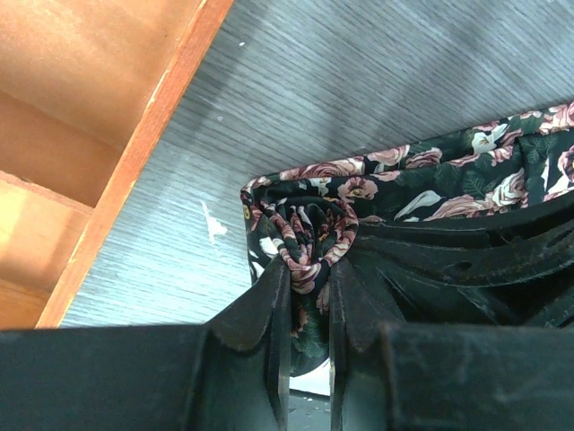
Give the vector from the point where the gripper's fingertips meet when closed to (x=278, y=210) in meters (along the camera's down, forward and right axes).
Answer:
(-0.021, 0.012, -0.012)

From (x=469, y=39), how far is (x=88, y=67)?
0.488 feet

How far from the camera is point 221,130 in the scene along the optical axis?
0.16 metres

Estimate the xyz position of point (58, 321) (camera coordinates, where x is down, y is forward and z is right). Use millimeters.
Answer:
(38, 142, -80)

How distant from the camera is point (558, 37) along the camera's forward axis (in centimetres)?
16.1

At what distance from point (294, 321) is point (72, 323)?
134 millimetres

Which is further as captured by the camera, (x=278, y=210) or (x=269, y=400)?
(x=278, y=210)

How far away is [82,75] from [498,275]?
5.90 inches

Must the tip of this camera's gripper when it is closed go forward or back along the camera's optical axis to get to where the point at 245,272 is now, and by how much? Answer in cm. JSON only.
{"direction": "forward", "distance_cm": 5.6}

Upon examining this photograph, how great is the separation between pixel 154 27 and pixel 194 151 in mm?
48

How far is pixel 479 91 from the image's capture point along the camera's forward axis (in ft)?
0.56

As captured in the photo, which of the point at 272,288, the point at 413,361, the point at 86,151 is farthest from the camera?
the point at 86,151

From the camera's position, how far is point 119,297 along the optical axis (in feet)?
0.66

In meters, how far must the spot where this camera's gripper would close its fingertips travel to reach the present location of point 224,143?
0.06

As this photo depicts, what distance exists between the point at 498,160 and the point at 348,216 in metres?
0.08

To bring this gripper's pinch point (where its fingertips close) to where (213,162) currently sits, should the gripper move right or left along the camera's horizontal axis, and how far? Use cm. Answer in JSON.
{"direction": "left", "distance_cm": 4.0}

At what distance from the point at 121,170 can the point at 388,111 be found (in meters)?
0.11

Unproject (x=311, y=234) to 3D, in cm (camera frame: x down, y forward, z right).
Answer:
(0.7, 15.0, 1.0)

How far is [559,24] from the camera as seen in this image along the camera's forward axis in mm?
159

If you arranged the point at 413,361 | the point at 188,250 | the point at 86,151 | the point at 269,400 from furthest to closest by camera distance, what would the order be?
1. the point at 188,250
2. the point at 86,151
3. the point at 269,400
4. the point at 413,361

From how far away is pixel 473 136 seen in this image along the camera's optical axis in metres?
0.17

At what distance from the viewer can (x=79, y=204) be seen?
11.9 cm

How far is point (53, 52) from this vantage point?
0.14m

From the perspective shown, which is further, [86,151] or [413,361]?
[86,151]

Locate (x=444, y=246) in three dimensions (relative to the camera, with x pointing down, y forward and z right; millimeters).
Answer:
(12, 148, 62)

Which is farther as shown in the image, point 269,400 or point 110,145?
point 110,145

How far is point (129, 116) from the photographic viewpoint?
15.1cm
